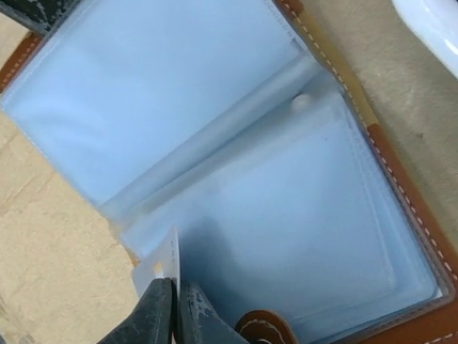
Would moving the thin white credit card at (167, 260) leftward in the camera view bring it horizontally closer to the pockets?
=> no
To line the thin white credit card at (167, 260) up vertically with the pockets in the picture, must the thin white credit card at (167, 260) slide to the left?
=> no
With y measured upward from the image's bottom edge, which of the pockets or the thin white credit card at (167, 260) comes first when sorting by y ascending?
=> the thin white credit card
